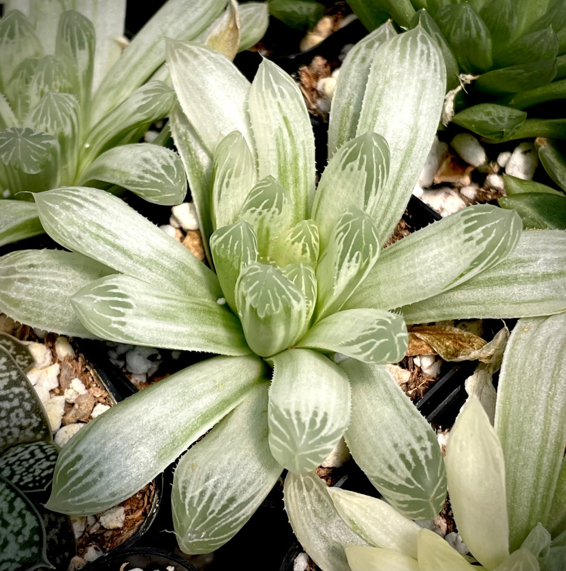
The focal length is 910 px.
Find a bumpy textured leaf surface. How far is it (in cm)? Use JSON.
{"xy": [210, 484], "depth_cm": 16.1}
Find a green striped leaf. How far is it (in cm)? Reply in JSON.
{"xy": [157, 430], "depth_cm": 16.3}
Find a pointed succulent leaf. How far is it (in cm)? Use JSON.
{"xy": [402, 114], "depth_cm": 18.2}
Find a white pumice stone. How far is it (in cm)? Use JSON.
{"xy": [522, 162], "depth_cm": 21.4}
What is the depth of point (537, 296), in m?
0.175
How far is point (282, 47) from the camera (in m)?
0.237
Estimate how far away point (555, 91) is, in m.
0.200
